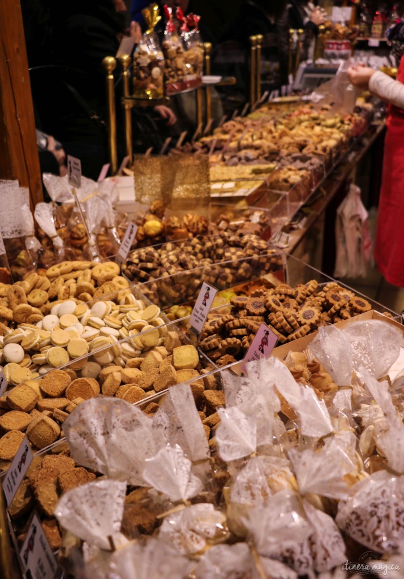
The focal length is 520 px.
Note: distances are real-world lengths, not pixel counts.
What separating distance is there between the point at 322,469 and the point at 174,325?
75cm

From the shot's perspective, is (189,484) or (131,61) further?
(131,61)

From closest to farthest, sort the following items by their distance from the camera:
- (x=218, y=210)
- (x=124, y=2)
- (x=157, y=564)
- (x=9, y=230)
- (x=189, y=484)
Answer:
(x=157, y=564) < (x=189, y=484) < (x=9, y=230) < (x=218, y=210) < (x=124, y=2)

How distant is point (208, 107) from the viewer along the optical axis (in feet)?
13.3

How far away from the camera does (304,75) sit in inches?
196

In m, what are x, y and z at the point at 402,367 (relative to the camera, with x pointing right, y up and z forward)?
(0.57, -0.22, 1.49)

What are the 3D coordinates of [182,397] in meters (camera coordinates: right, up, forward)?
(-0.04, -0.21, 1.04)

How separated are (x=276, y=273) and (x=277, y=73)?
395cm

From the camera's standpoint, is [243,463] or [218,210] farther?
[218,210]

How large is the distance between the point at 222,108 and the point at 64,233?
9.21ft

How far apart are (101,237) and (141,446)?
134cm

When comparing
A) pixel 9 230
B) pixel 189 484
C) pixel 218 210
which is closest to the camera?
pixel 189 484

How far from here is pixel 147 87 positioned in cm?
298

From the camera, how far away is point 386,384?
109 centimetres

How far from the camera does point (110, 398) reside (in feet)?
3.43

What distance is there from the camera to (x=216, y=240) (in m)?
2.08

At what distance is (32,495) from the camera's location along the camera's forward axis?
42.1 inches

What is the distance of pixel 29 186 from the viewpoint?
213 cm

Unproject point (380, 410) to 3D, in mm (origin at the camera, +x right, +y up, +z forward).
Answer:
(386, -261, 1135)

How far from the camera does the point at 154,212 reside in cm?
233

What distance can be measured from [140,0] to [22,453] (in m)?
3.15

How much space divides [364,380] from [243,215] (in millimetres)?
1458

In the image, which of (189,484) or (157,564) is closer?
(157,564)
